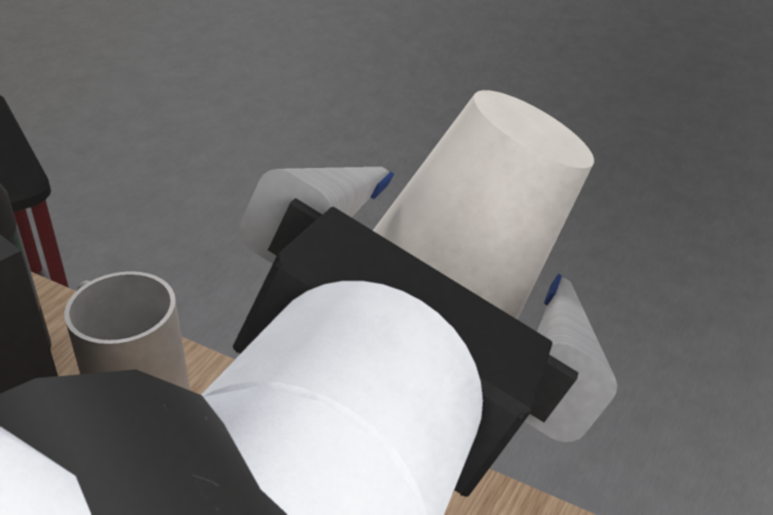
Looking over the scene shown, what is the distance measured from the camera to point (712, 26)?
324.8 centimetres

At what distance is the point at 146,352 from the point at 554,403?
31.2 cm

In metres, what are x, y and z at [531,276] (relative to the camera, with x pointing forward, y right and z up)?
(0.422, 0.068, -0.009)

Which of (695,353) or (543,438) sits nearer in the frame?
(543,438)

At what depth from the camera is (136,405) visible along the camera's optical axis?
7.19 inches

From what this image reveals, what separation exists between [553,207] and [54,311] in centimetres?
47.8

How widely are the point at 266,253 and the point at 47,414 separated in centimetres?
19.1

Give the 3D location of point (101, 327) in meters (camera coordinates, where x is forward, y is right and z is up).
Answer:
(0.617, -0.195, -0.048)

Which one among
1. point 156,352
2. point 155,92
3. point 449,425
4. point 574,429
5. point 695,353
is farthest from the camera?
point 155,92

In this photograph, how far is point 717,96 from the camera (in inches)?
111.81

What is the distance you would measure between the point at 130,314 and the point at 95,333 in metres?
0.026

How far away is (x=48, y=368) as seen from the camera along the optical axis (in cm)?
48.4

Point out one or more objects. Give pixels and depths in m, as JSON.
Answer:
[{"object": "cup", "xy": [491, 198], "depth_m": 0.394}]

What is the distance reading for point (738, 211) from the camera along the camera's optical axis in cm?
235.8

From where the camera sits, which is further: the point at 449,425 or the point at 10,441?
the point at 449,425

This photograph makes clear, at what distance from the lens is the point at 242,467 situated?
0.616ft

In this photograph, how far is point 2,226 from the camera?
1.979ft

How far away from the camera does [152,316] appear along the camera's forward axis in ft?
2.048
